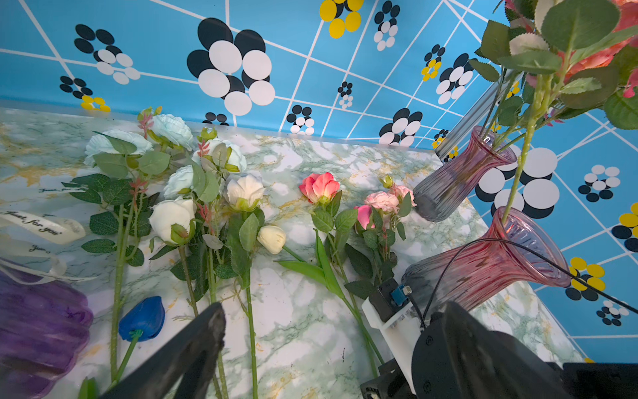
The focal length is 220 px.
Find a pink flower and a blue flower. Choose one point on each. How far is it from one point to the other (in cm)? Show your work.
Pink flower: pixel (320, 187), depth ≈ 42.5 cm
Blue flower: pixel (145, 318), depth ≈ 24.1 cm
Difference across the image ≈ 22.5 cm
Depth difference = 42.5 − 24.1 = 18.4 cm
Distance = √(difference across the image² + depth difference²) = √(22.5² + 18.4²) = 29.1 cm
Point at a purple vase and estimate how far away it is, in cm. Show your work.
Pixel: (444, 189)
Edge pixels: (423, 217), (491, 147)
Apparent size = √((491 − 423)² + (217 − 147)²) = 98 px
True size ≈ 20.9 cm
Distance from the camera = focal length × true size ÷ apparent size = 220 × 20.9 ÷ 98 = 46.9 cm
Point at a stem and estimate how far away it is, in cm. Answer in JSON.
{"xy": [182, 251], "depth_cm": 30.2}
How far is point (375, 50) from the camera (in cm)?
51.0
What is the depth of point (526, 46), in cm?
26.0
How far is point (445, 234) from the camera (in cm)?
56.7
